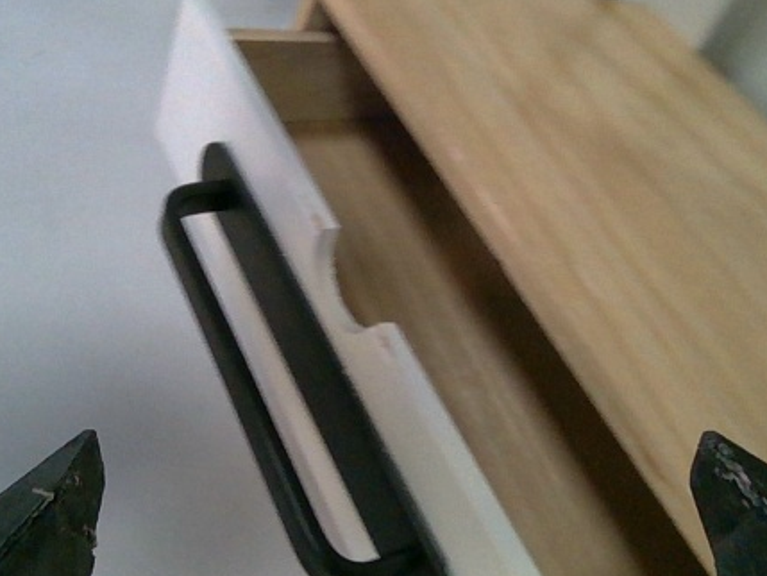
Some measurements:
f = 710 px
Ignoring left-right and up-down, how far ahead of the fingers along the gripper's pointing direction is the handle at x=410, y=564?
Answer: 71 mm
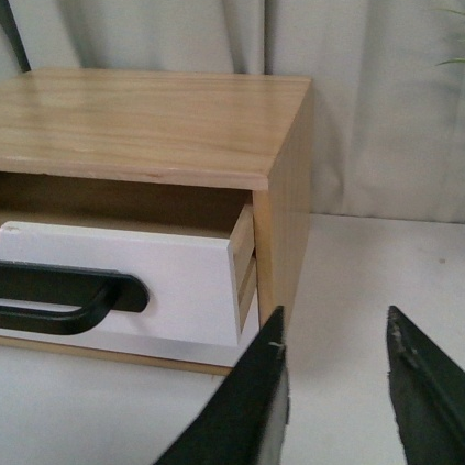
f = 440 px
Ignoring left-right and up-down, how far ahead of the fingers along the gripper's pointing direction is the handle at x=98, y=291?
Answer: 123 mm
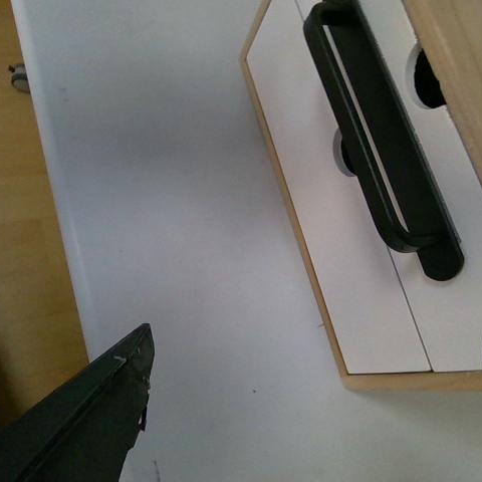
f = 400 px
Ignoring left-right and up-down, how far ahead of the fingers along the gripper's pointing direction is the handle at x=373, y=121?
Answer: 164 mm
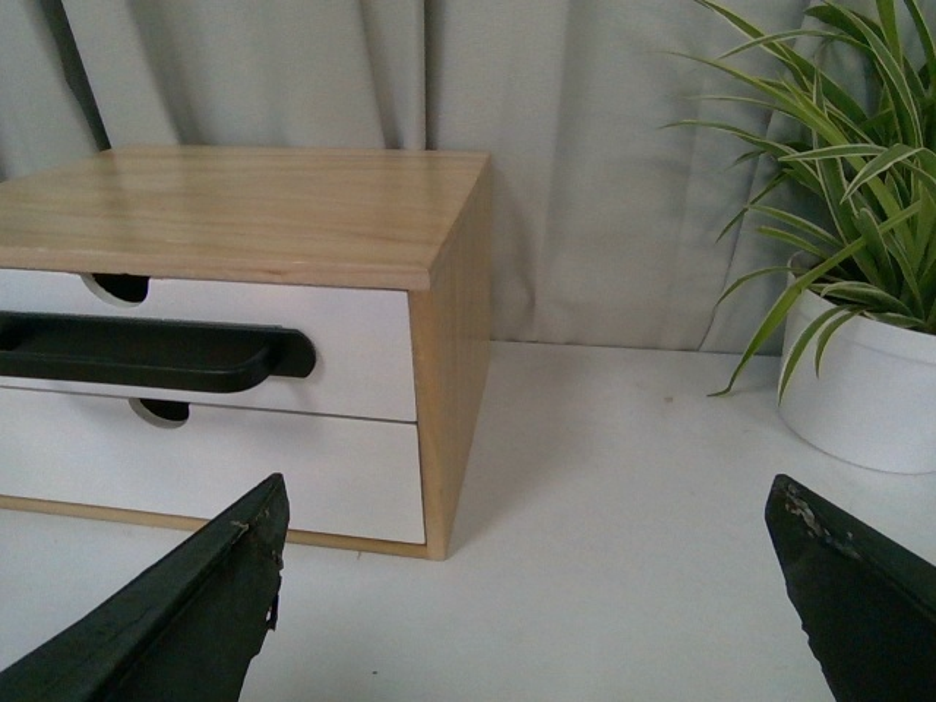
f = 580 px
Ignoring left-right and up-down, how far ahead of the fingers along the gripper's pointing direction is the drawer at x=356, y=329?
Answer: 188 mm
